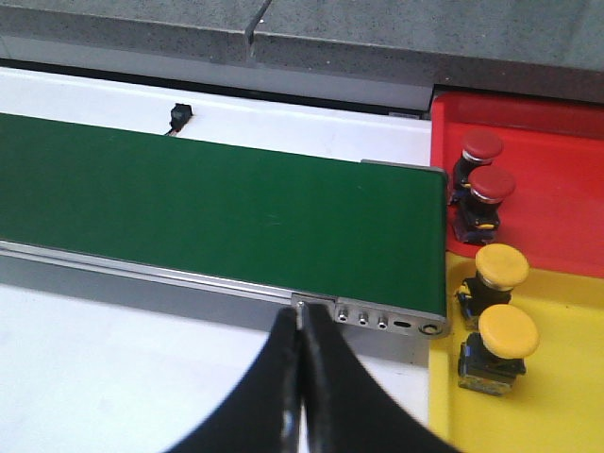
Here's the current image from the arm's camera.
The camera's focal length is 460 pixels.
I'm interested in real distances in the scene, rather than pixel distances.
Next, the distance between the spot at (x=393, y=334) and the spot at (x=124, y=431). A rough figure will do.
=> distance from the spot at (x=393, y=334) to the spot at (x=124, y=431) is roughly 0.22 meters
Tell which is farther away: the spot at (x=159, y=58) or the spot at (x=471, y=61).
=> Depth comparison of the spot at (x=159, y=58) and the spot at (x=471, y=61): the farther is the spot at (x=159, y=58).
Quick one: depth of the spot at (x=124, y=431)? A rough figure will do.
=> The spot at (x=124, y=431) is at a depth of 0.34 meters.
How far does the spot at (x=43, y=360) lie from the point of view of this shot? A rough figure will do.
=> The estimated depth of the spot at (x=43, y=360) from the camera is 0.38 meters.
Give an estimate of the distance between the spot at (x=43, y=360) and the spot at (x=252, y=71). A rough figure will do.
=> The straight-line distance between the spot at (x=43, y=360) and the spot at (x=252, y=71) is 0.40 meters.
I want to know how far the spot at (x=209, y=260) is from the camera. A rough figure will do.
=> Looking through the camera, the spot at (x=209, y=260) is about 0.36 meters away.
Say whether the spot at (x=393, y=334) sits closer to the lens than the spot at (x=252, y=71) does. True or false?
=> True.
